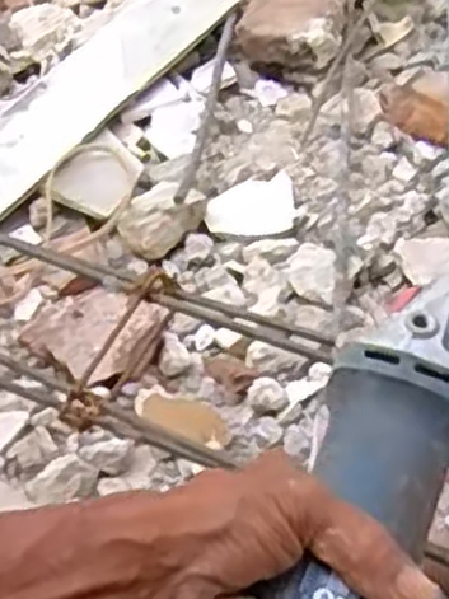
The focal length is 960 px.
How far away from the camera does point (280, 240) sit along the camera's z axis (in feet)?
2.828

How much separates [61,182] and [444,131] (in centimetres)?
36.5

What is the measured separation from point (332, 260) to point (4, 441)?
0.308 metres

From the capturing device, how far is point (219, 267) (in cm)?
85.2

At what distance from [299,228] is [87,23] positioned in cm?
37.2

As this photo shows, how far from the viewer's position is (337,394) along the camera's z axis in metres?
0.459

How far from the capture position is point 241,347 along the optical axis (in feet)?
2.595

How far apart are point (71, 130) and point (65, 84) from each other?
2.43 inches

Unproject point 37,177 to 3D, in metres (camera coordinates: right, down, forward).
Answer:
(-0.179, -0.116, 0.903)

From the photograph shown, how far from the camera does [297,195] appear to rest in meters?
0.905

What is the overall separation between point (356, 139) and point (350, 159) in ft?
0.098

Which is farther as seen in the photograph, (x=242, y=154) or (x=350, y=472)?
(x=242, y=154)

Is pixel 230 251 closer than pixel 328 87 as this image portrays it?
Yes

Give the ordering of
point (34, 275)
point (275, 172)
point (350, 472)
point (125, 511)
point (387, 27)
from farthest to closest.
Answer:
point (387, 27) → point (275, 172) → point (34, 275) → point (350, 472) → point (125, 511)

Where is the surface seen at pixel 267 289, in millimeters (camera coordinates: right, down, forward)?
(36, -9, 826)

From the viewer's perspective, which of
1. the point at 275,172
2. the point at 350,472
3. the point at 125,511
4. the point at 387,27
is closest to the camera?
the point at 125,511

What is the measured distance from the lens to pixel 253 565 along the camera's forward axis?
15.89 inches

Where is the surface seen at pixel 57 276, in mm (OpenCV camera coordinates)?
(-146, -20, 838)

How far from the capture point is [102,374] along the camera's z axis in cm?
76.0

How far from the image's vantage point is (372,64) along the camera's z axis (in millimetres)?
1012

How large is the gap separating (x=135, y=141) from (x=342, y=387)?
1.755 ft

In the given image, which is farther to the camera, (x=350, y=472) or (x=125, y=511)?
(x=350, y=472)

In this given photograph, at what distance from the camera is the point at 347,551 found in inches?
15.64
